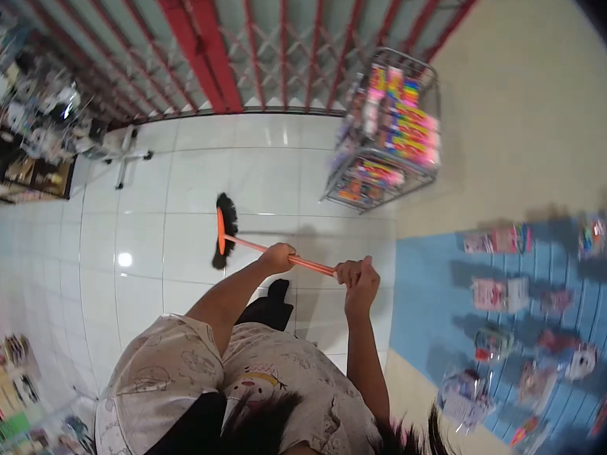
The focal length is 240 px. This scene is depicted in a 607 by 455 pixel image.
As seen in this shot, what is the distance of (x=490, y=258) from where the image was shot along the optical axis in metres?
0.596

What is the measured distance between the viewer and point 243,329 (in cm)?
52.6

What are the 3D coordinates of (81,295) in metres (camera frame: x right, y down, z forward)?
(-1.611, 0.495, 1.134)

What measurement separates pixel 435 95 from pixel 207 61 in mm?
985

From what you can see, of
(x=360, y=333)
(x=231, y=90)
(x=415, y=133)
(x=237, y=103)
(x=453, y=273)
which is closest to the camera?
(x=360, y=333)

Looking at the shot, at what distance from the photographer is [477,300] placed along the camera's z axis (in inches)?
20.16

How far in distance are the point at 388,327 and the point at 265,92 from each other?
1.557m

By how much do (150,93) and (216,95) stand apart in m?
0.413

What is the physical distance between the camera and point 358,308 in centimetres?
39.6

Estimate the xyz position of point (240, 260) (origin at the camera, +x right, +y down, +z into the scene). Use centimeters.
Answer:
(-33.4, 17.6, 123.5)

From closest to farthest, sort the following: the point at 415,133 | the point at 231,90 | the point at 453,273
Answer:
1. the point at 415,133
2. the point at 453,273
3. the point at 231,90

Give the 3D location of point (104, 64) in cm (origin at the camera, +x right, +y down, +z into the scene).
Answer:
(-92.8, -80.5, 64.4)

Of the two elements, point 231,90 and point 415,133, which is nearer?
point 415,133

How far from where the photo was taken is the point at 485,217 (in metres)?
0.716

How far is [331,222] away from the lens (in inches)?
51.27

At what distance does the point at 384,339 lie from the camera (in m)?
1.304

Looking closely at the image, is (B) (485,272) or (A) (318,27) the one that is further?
(A) (318,27)

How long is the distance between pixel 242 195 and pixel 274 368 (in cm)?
119.4

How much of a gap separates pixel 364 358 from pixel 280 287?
928mm

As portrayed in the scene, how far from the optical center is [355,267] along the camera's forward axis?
1.370ft

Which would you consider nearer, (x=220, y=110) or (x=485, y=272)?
(x=485, y=272)

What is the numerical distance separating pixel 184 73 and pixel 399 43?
102.5cm

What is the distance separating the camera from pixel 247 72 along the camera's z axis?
3.311 ft
